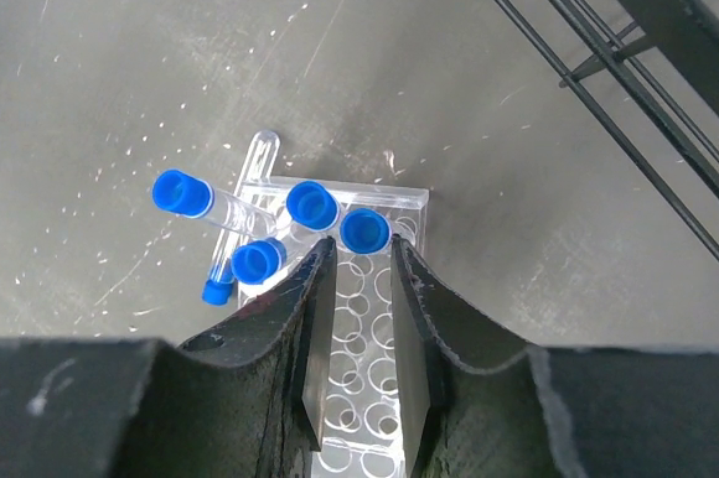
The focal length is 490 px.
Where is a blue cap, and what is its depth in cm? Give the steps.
Pixel: (363, 229)
Opposite edges: (341, 230), (388, 230)
Span in the image = 388 - 341 = 47 px
True span ≈ 1.3 cm
Depth = focal length × true span / span in the image = 490 × 1.3 / 47 = 13.6 cm
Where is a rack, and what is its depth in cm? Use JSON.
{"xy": [674, 20], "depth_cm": 6.3}
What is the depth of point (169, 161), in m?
0.245
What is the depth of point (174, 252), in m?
0.248
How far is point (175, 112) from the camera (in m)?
0.242
